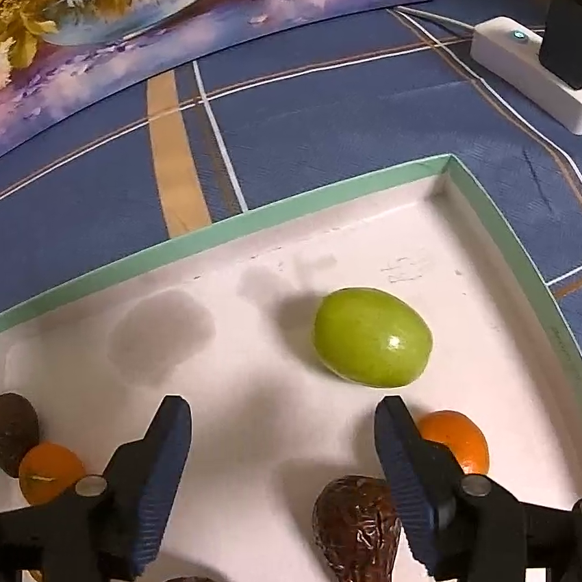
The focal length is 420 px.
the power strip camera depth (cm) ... 24.0
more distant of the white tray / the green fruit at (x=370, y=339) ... white tray
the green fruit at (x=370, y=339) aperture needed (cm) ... 4.7
